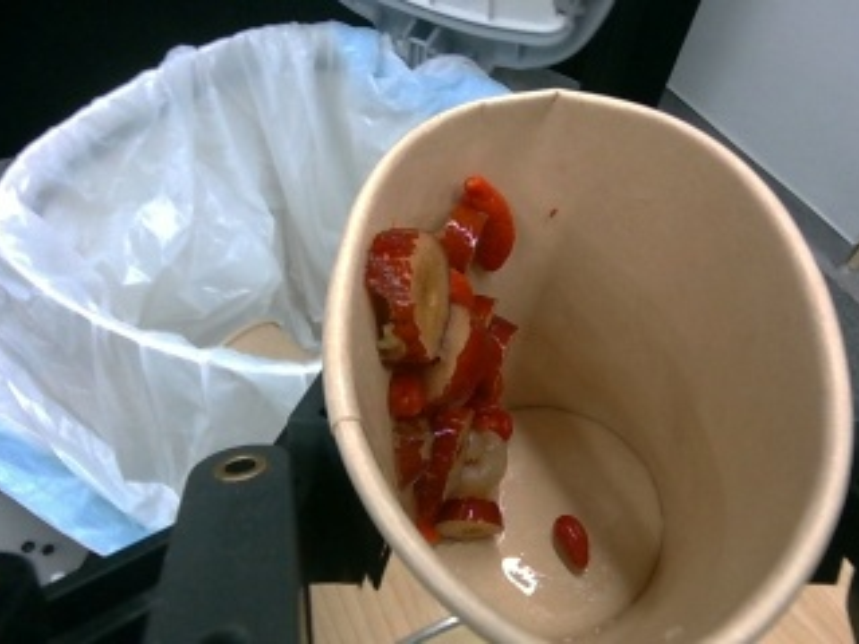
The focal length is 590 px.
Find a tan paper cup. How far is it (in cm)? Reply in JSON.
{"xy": [677, 374], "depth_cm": 12.7}
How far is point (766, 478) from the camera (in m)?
0.084
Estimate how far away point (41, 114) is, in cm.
119.3
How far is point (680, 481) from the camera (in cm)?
13.1
